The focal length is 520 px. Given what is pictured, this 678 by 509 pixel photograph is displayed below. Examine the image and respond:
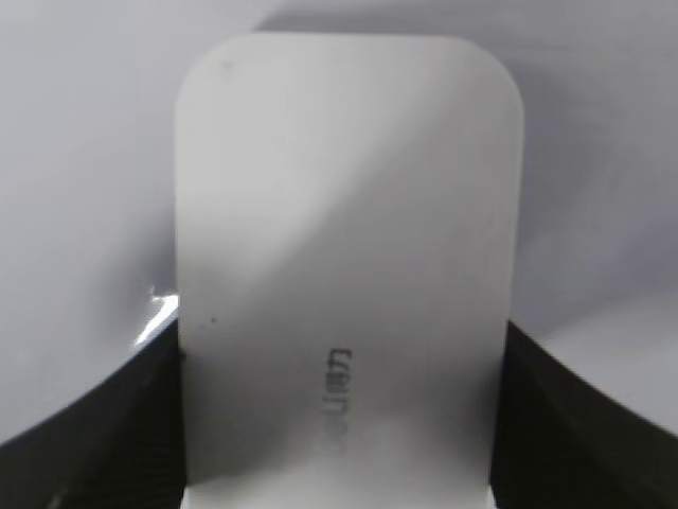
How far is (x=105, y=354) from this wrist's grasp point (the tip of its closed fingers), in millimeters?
68

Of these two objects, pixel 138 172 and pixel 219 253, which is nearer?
pixel 219 253

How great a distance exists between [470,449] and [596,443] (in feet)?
0.108

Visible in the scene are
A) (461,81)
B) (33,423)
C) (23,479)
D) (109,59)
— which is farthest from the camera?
(33,423)

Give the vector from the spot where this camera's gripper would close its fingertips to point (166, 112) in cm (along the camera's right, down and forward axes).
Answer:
(-4.2, -5.6, 0.8)

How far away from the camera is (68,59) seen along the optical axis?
0.418ft

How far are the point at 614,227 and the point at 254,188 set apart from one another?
0.316ft

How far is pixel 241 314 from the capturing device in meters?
0.093

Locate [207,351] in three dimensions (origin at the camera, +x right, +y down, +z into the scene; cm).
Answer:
(-2.4, 2.1, 9.5)

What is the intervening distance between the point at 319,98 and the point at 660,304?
11.0 centimetres

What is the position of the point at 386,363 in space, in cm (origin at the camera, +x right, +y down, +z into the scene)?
(0.8, 2.3, 9.4)

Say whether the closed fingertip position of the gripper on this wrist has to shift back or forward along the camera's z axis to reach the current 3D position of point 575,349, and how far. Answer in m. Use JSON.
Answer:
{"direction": "forward", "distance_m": 0.020}

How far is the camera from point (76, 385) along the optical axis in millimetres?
146

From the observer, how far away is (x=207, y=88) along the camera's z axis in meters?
0.087

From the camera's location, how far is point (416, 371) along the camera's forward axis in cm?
9.4

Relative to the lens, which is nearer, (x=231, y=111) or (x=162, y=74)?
(x=231, y=111)

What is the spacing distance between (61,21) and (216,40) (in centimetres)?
3.7

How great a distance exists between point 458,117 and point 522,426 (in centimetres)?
5.3

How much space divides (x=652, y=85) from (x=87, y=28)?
0.137 metres

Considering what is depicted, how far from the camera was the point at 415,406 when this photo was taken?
0.095m

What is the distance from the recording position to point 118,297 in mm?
140

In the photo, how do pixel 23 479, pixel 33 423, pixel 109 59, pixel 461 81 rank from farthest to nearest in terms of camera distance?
1. pixel 33 423
2. pixel 109 59
3. pixel 461 81
4. pixel 23 479

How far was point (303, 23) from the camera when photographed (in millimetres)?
124

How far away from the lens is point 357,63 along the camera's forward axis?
8.6cm

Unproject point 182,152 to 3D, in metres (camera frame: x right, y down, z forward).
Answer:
(-0.027, -0.014, 0.089)

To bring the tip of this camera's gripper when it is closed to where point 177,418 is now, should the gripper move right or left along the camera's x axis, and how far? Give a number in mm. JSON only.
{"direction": "left", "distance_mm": 29}
